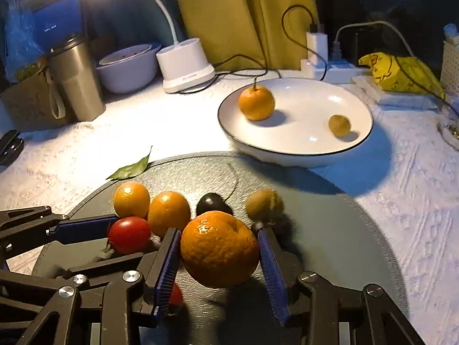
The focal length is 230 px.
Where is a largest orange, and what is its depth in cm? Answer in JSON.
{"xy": [219, 248], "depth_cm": 10.1}
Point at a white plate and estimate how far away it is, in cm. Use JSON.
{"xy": [296, 136], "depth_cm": 23.6}
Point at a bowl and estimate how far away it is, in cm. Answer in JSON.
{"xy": [127, 70], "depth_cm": 37.7}
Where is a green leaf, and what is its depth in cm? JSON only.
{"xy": [133, 170], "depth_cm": 24.2}
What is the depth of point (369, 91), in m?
0.272
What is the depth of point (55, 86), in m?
0.317
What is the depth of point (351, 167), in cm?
19.5
